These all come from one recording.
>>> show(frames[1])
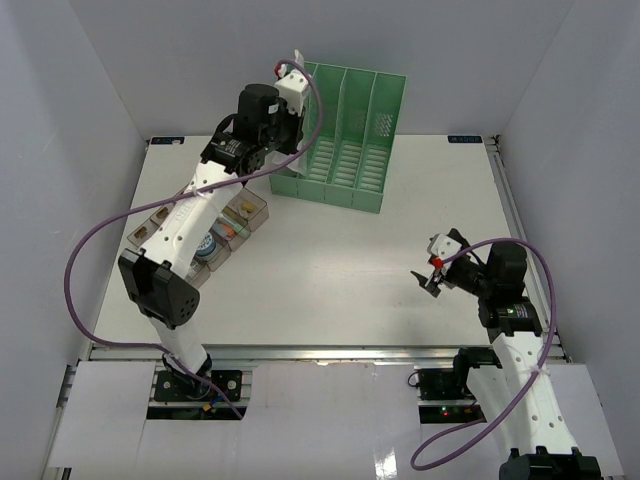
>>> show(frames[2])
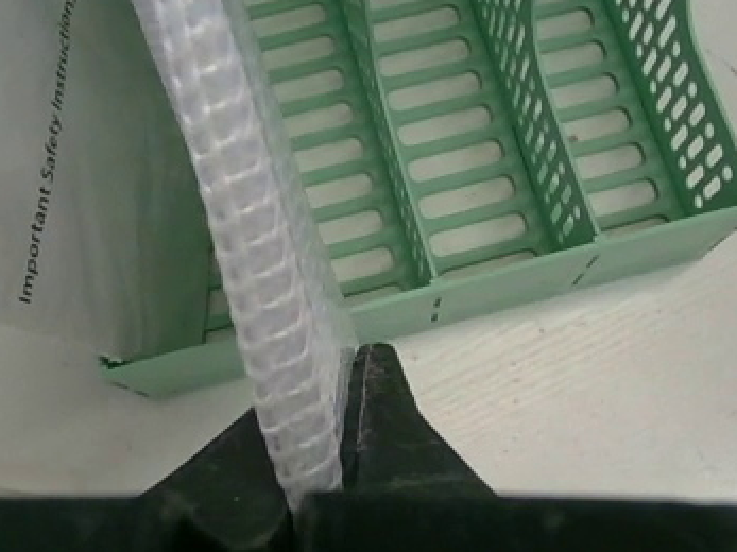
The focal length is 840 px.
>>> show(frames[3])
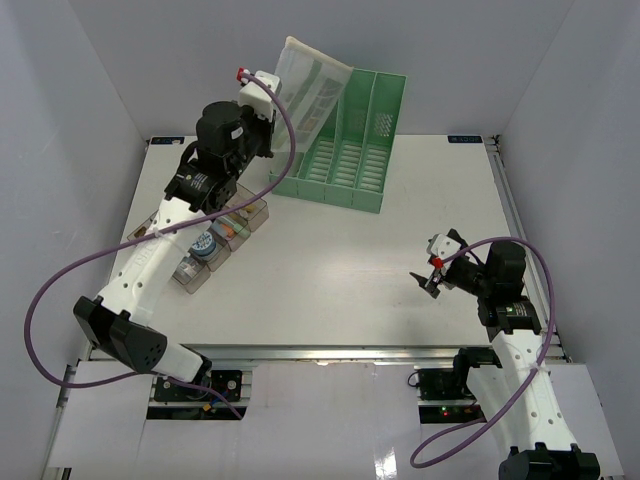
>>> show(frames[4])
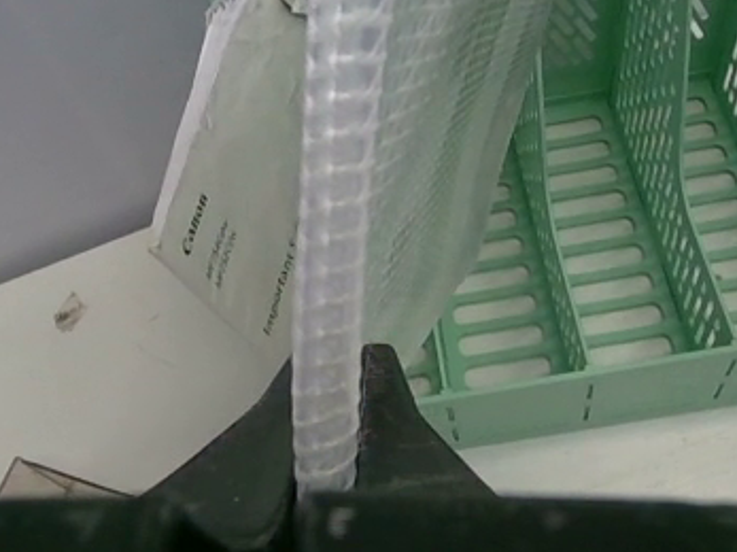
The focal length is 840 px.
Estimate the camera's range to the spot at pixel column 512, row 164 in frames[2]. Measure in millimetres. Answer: 490mm
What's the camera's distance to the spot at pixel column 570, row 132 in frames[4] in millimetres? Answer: 634mm
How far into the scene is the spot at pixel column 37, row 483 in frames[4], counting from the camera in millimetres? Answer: 532mm
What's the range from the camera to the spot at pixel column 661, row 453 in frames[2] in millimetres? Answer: 450mm
